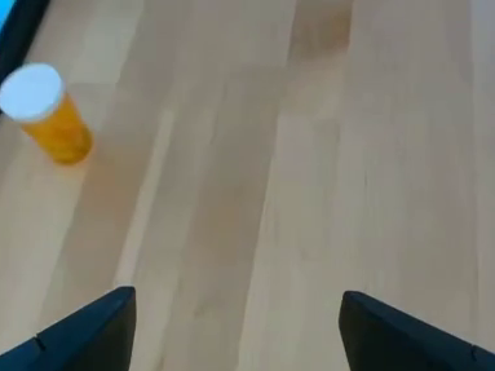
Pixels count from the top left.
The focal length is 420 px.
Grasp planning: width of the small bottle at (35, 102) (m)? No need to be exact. Roughly 0.04m.
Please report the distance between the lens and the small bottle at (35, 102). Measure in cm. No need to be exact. Roughly 28cm.
